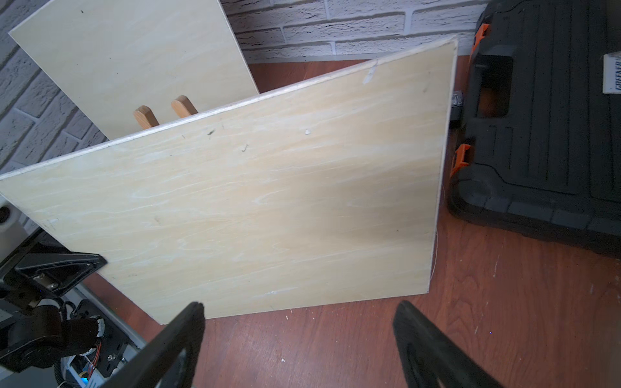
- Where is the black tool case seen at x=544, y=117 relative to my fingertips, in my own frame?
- Right: 30.2 cm, then up: 4.2 cm, then forward: 22.0 cm.
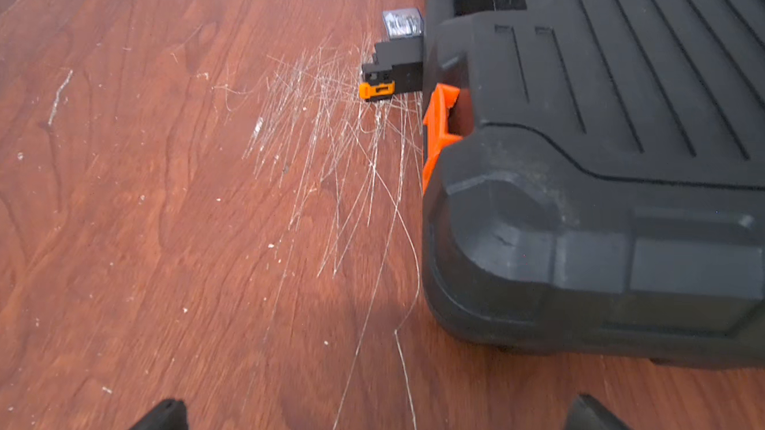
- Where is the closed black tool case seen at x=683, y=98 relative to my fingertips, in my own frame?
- Right: 10.7 cm, then up: 5.6 cm, then forward: 7.6 cm.
